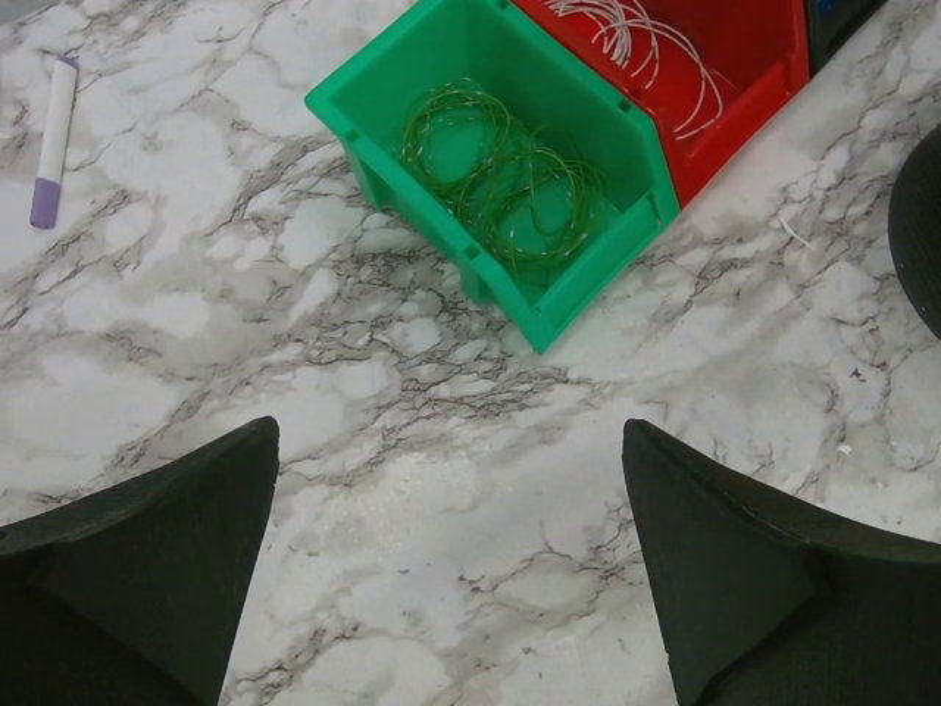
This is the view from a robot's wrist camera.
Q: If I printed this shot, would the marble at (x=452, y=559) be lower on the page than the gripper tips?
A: Yes.
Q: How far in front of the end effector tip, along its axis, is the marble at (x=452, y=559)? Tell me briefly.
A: Around 4 cm forward.
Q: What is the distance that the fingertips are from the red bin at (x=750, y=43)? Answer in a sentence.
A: It's 34 cm.
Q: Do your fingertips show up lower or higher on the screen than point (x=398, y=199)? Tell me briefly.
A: In the picture, the fingertips appear lower than point (x=398, y=199).
